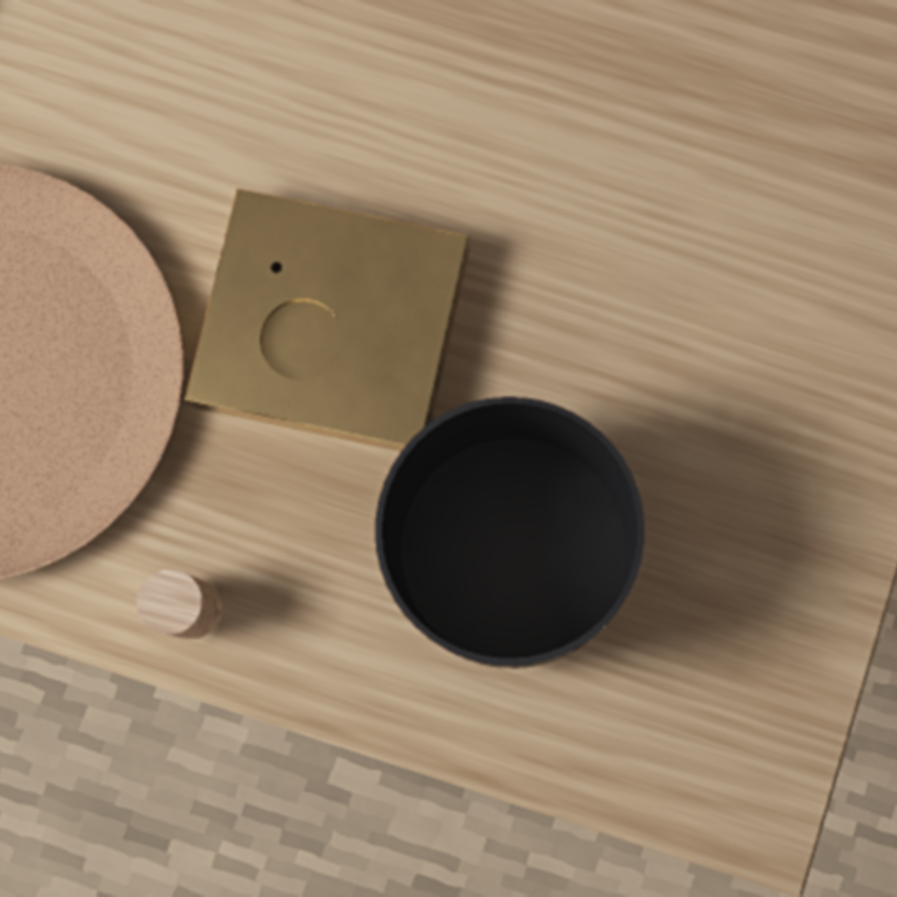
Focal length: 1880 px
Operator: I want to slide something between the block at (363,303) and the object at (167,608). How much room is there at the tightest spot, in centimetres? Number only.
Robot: 8
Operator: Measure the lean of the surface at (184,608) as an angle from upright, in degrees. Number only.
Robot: 90
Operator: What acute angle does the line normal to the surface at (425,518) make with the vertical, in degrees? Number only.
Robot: 0
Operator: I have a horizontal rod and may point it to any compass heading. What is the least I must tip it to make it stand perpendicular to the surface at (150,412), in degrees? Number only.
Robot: 63
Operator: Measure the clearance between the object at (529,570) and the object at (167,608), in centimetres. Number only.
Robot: 9
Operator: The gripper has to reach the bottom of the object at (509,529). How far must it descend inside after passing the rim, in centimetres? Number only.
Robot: 10
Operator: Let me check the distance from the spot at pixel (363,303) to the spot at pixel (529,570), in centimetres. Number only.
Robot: 15
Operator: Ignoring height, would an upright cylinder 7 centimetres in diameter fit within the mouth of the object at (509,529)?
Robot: yep
